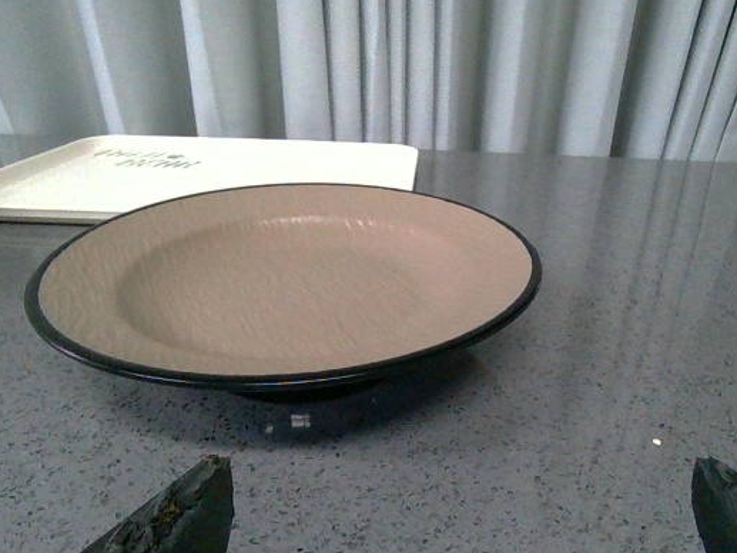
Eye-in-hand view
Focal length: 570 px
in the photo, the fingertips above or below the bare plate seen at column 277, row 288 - Below.
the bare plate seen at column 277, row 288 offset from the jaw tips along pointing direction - 0.196 meters.
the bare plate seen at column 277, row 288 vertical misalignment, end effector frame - Down: 0.053 meters.
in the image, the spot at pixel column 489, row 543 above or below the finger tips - Below.
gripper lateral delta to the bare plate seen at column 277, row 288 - Left: 0.074 meters.
